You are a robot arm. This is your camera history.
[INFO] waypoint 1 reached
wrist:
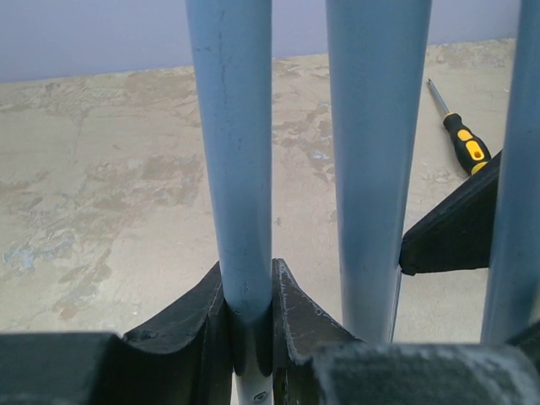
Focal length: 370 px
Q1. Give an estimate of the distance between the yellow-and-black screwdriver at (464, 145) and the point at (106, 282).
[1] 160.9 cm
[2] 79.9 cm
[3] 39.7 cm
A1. [3] 39.7 cm

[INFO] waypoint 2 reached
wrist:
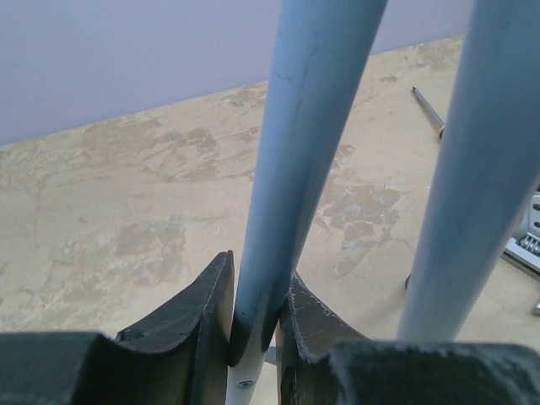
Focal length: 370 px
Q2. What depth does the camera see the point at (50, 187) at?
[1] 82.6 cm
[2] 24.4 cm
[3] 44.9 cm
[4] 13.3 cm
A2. [3] 44.9 cm

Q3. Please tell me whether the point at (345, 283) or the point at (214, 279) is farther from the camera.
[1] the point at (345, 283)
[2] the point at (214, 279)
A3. [1] the point at (345, 283)

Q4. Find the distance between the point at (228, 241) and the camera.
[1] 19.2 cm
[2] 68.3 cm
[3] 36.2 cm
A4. [3] 36.2 cm

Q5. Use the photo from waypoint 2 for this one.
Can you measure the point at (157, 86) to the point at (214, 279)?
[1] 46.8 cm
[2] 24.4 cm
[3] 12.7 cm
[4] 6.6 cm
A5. [1] 46.8 cm

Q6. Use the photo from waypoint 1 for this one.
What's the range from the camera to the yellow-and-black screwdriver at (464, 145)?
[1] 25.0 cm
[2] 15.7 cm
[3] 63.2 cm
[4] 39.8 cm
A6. [4] 39.8 cm

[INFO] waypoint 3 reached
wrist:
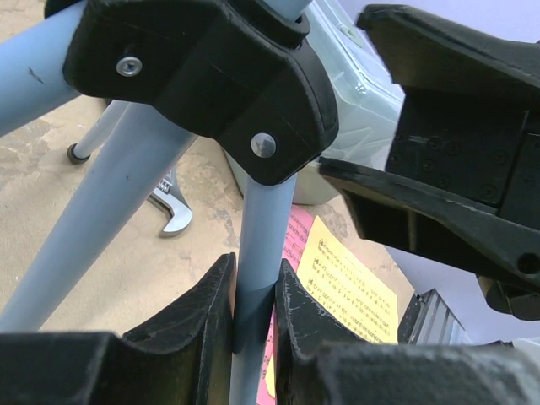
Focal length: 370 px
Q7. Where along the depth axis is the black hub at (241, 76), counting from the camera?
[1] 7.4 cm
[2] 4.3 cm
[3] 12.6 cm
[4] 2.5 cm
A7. [1] 7.4 cm

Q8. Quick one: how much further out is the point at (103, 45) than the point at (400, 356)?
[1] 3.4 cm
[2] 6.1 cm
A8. [1] 3.4 cm

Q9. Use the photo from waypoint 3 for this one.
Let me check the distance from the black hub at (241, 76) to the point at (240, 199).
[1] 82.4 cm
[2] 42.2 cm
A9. [2] 42.2 cm

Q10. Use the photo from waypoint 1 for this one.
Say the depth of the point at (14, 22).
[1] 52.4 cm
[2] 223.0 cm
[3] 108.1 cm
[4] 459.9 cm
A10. [1] 52.4 cm

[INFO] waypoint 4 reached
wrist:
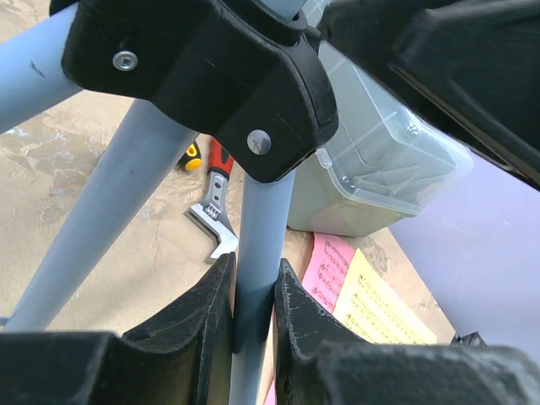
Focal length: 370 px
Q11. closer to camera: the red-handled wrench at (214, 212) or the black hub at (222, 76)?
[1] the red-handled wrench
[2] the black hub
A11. [2] the black hub

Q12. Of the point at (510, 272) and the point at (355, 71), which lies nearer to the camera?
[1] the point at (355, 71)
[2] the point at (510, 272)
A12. [1] the point at (355, 71)

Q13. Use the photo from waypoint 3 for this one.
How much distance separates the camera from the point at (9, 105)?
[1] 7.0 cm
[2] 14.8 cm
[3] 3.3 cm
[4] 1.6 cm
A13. [1] 7.0 cm

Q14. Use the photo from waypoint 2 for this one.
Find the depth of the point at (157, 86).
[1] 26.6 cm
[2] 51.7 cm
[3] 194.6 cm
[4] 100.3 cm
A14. [2] 51.7 cm

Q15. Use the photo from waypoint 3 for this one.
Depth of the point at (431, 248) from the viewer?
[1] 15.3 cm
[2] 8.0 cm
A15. [1] 15.3 cm

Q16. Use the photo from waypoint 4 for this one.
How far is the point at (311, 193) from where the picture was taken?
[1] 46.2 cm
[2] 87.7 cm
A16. [1] 46.2 cm

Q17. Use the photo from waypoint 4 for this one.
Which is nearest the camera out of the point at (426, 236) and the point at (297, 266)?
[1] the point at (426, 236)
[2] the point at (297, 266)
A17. [2] the point at (297, 266)

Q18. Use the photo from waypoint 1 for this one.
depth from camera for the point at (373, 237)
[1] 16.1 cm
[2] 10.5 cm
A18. [2] 10.5 cm

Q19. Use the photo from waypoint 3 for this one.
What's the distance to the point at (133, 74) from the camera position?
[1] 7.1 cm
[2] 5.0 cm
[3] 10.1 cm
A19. [1] 7.1 cm

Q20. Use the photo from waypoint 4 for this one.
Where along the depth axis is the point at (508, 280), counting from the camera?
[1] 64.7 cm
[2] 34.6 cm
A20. [1] 64.7 cm

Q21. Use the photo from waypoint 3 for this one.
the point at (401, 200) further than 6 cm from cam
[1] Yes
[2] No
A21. [1] Yes

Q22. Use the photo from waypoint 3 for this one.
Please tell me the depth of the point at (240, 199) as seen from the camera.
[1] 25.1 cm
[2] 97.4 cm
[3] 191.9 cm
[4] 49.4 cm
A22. [4] 49.4 cm

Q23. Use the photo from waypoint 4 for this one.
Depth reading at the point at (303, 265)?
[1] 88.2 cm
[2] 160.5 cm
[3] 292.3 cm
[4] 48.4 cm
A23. [4] 48.4 cm

